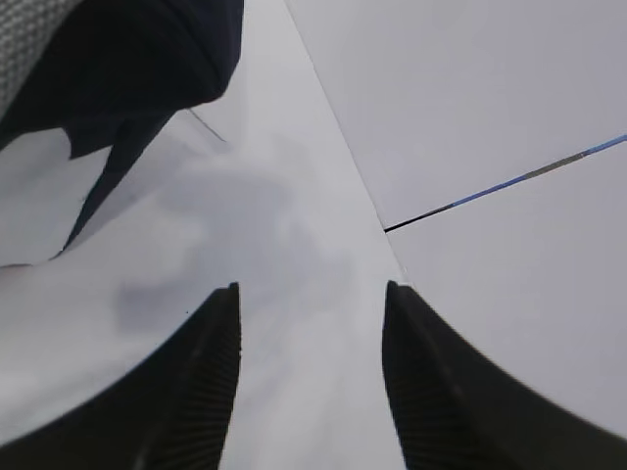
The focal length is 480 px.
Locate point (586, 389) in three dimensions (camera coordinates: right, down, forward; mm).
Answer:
(220, 140, 394)

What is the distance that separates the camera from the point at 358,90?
0.470 metres

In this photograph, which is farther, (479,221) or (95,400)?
(479,221)

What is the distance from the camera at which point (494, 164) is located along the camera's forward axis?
15.70 inches

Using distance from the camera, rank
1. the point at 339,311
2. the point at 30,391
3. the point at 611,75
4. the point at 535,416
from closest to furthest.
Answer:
1. the point at 535,416
2. the point at 30,391
3. the point at 611,75
4. the point at 339,311

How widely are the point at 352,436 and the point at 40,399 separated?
0.224 meters

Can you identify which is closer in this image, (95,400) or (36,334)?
(95,400)

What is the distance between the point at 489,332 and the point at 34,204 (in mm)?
384

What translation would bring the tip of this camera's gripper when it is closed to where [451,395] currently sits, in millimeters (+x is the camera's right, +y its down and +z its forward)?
(22, 2, -48)

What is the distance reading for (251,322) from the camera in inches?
13.64

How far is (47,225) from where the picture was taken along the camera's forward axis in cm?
20.8

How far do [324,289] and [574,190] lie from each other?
208 millimetres

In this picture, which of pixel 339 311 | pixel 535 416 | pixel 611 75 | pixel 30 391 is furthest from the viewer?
pixel 339 311

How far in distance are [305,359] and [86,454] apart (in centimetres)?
32.0

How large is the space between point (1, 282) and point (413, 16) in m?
0.361

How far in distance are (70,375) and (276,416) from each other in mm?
139

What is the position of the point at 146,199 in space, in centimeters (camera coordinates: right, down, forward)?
(-11.4, -1.2, 32.5)

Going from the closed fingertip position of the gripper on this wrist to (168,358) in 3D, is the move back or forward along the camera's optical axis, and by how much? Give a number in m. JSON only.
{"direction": "back", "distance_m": 0.037}

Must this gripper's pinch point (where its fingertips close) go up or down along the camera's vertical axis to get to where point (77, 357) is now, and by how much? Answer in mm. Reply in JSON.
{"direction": "down", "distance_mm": 51}

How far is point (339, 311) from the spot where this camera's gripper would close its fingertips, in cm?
29.4

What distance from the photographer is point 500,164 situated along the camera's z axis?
15.57 inches

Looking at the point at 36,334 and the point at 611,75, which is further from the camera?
the point at 611,75

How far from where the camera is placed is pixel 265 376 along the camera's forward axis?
339 millimetres

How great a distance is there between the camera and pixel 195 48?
0.406 ft

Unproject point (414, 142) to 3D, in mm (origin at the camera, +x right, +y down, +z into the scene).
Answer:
(91, -69, 443)

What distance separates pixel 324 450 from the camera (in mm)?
350

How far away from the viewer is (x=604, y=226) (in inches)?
14.04
